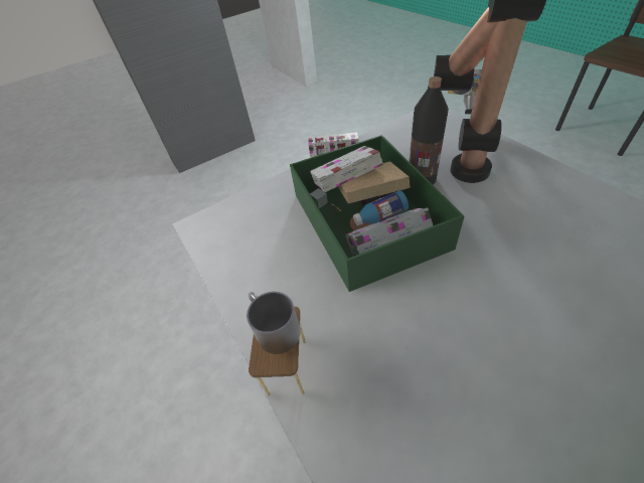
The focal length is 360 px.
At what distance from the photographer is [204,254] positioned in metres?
0.993

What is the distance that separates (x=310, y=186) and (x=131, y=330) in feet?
3.738

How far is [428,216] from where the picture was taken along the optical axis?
884 millimetres

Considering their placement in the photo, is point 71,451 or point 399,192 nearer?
point 399,192

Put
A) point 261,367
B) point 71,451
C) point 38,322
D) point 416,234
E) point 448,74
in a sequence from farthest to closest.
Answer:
point 38,322, point 71,451, point 448,74, point 416,234, point 261,367

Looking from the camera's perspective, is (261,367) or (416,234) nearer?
(261,367)

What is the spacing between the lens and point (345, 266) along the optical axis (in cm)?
80.1

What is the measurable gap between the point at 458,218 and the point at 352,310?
0.324 metres

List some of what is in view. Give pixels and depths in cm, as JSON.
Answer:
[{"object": "bottle", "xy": [429, 130], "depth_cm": 94.3}, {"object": "box", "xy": [346, 168], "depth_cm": 93.3}, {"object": "mug", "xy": [272, 318], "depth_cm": 68.1}]

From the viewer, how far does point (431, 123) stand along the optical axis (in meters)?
0.927

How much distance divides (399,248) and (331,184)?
0.257 metres

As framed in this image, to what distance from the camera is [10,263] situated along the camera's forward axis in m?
2.002

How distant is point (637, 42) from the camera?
80.06 inches

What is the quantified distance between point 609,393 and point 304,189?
30.35 inches

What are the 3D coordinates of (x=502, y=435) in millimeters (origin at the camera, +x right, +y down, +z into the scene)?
(319, 342, 630)

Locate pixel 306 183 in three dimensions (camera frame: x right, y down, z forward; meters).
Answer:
(-0.048, -0.178, 1.096)

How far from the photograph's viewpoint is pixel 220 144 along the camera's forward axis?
246.4 centimetres

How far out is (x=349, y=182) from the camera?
37.54 inches
